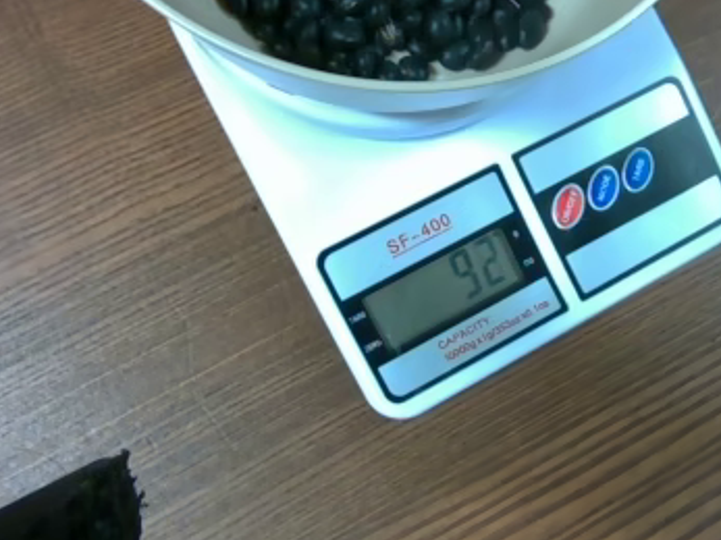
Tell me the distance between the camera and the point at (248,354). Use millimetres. ~240 mm.
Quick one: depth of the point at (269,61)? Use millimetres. ~139 mm.
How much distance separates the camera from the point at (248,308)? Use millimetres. ~241 mm.
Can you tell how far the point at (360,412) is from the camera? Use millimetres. ~238 mm.
